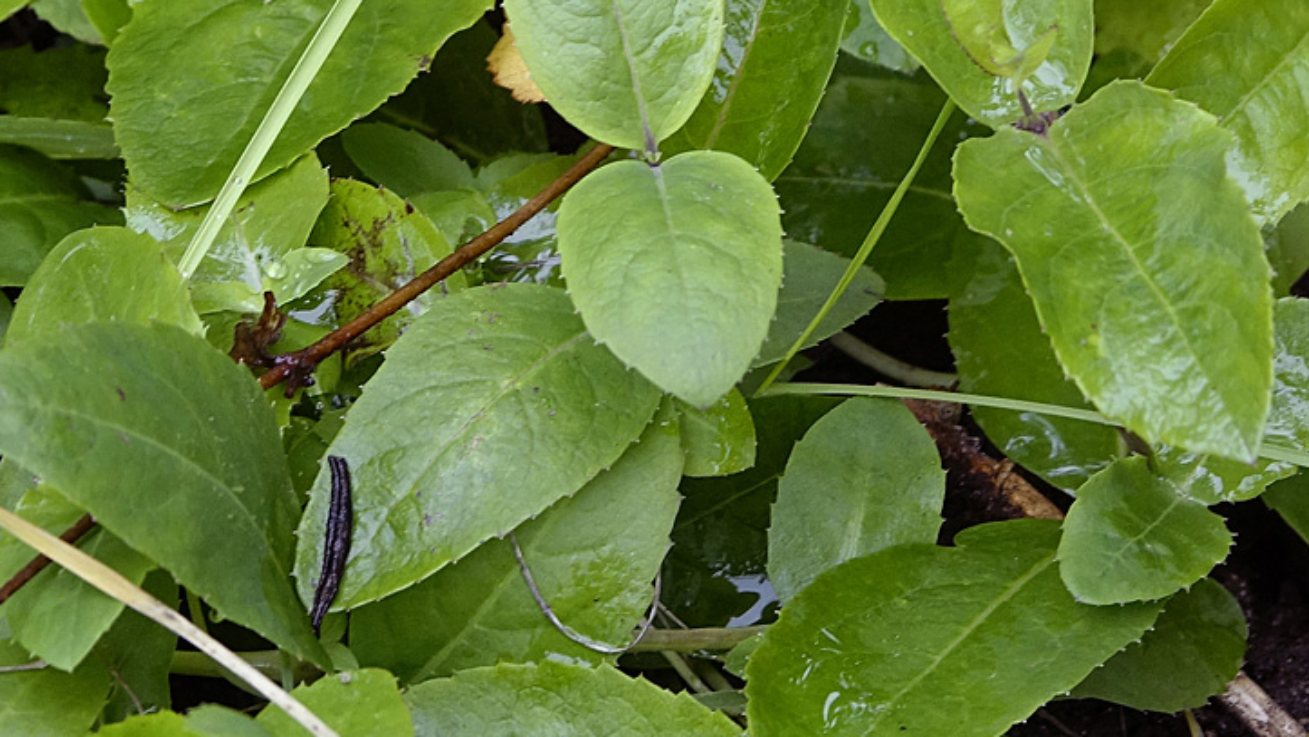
camera to the brown stick at (426,276) distance pls
Use meters.

around 0.342 meters

